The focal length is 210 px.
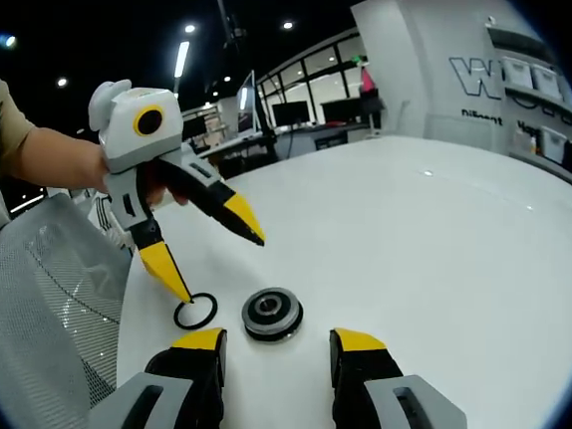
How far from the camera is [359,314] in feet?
0.456

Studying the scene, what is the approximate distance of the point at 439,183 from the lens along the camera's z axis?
32.6 centimetres

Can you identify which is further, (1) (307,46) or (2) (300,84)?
(2) (300,84)

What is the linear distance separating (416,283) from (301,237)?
0.144m

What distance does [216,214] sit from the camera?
0.186 metres

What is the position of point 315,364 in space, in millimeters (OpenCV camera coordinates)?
(20, 95, 108)

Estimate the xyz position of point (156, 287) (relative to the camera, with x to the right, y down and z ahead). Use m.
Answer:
(-0.155, 0.086, 0.208)

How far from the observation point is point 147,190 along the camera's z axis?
0.613ft

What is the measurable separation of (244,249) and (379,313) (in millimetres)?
172

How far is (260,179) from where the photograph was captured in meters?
0.552

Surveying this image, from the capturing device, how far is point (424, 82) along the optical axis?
1.445 meters

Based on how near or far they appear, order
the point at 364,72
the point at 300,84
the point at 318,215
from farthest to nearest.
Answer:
1. the point at 300,84
2. the point at 364,72
3. the point at 318,215

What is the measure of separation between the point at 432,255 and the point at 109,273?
1.385ft

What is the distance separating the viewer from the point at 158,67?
2.317 metres

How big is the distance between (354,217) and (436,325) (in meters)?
0.184

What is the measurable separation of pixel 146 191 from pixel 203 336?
0.168 m

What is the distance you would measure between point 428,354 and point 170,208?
0.587 m

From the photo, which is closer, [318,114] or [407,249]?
[407,249]

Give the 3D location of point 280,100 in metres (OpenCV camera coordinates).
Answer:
(-0.101, -2.507, 4.123)

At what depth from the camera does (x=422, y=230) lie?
213mm

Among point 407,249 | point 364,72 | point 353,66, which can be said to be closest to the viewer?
point 407,249

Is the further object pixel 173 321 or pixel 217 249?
pixel 217 249

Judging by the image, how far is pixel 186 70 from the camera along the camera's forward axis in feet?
9.411
